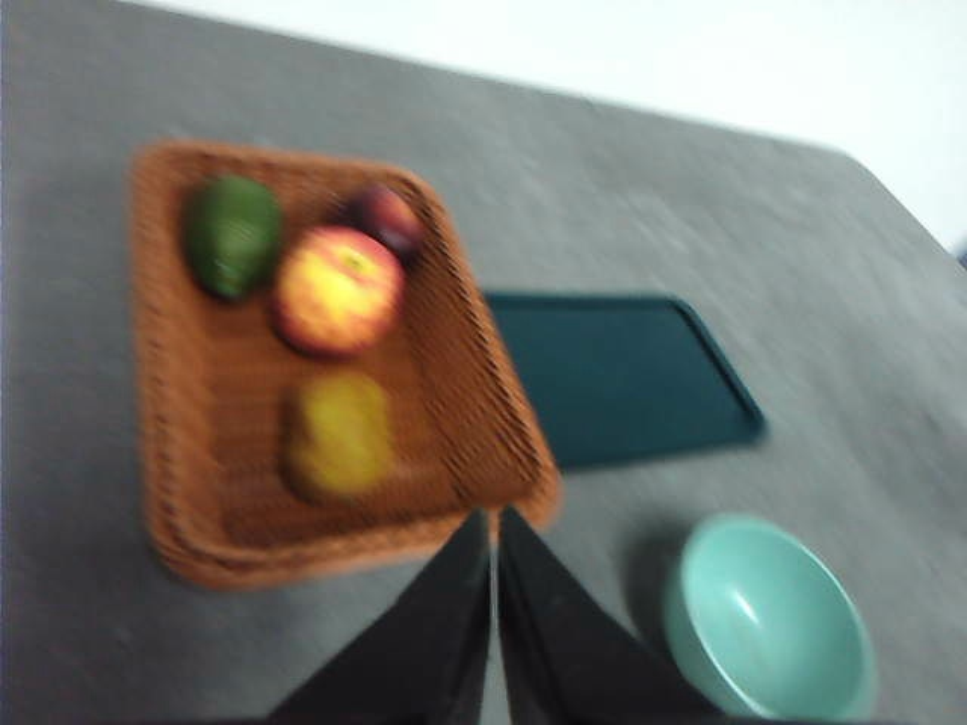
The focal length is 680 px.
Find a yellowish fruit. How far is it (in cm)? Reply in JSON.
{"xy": [339, 437], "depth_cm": 33.8}
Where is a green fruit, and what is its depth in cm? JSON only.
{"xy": [230, 233], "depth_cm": 39.2}
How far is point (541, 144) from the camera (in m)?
0.743
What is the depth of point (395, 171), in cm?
48.7
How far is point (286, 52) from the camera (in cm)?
66.0
